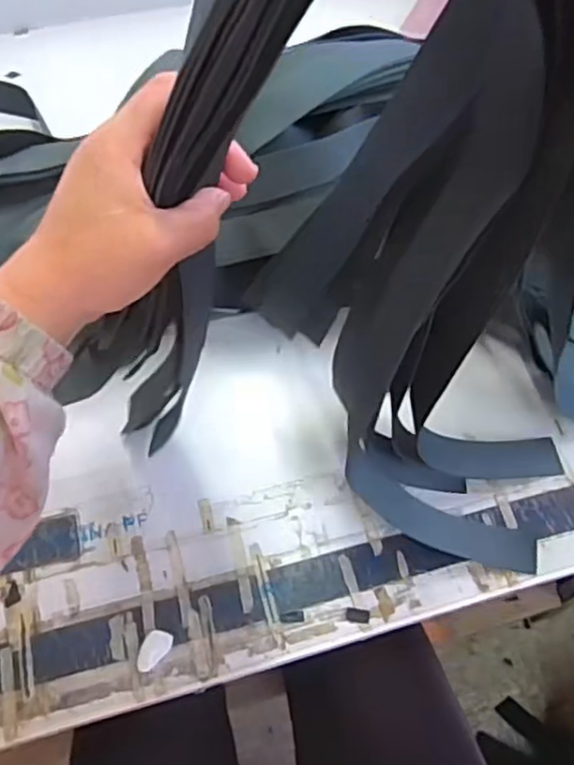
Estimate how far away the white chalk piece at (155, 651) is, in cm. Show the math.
Opposite edges: (164, 631), (142, 673)
True span ≈ 3.9 cm
Apparent span = √((164 - 142)² + (673 - 631)²) = 47 px
Focal length ≈ 690 px
Distance = focal length · true span / apparent span = 690 · 3.9 / 47 = 57.3 cm
